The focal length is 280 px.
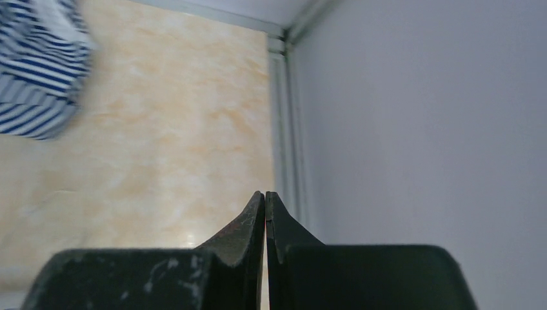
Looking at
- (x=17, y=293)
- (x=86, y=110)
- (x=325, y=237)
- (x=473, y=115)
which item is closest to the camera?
(x=473, y=115)

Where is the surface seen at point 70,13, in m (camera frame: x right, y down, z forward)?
(-0.248, -0.175, 0.337)

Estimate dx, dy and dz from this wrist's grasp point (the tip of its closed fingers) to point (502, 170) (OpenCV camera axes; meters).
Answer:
(0.195, -0.009, 0.081)

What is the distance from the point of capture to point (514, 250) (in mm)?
222

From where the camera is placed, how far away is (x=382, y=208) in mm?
344

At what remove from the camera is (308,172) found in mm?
491

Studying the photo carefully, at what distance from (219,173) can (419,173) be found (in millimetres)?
255

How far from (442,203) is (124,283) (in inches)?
12.18

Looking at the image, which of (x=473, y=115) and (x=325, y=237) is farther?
(x=325, y=237)

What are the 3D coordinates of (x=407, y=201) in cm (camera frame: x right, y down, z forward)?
(15.1, 5.0, 31.3)

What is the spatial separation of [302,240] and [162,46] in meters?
0.402

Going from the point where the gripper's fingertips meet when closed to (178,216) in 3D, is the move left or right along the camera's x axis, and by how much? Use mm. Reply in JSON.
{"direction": "left", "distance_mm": 121}

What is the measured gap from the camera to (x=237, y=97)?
17.08 inches

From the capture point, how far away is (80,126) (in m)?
0.335

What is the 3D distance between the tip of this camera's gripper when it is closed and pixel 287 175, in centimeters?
30.5

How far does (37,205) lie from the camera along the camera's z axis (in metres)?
0.303

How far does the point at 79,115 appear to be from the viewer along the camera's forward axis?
0.336 meters

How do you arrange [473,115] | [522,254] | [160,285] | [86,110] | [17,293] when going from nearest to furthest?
1. [160,285]
2. [522,254]
3. [473,115]
4. [17,293]
5. [86,110]

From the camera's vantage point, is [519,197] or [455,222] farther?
[455,222]

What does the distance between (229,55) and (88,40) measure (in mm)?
191

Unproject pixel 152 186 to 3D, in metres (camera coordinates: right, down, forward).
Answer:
(-0.156, 0.038, 0.357)

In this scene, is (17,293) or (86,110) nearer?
(17,293)

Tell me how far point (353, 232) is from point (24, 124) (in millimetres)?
410

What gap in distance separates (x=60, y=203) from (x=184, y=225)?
0.140 meters

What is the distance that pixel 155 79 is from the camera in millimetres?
384

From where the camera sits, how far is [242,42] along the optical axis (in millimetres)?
457

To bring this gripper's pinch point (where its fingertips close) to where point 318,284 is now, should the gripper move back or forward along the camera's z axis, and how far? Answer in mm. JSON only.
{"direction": "back", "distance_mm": 118}
